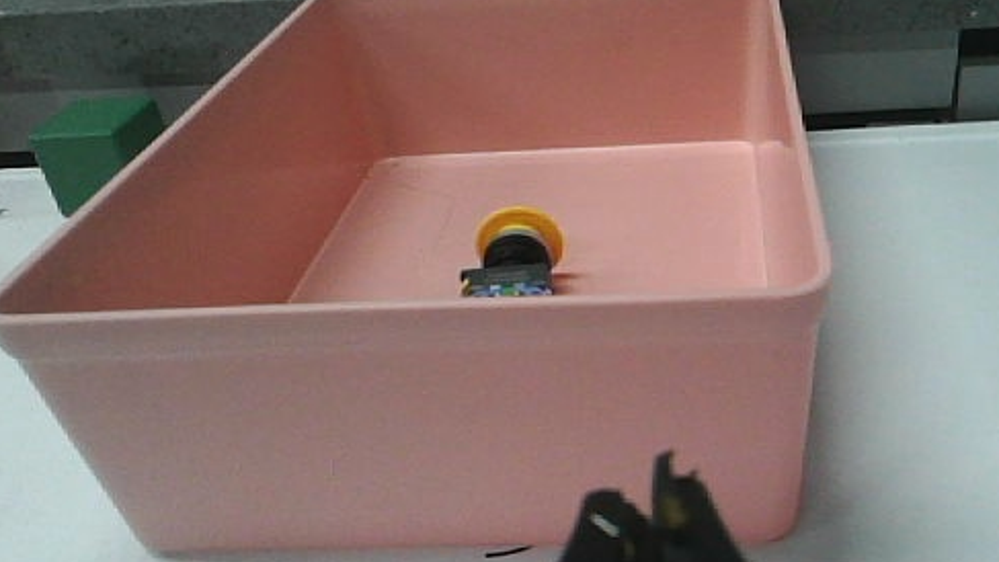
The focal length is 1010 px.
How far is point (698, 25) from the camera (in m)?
0.535
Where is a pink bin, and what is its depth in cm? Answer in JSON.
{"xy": [433, 417], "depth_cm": 29.4}
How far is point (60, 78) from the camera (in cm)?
59.4
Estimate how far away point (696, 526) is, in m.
0.101
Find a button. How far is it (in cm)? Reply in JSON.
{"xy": [520, 247], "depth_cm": 42.4}
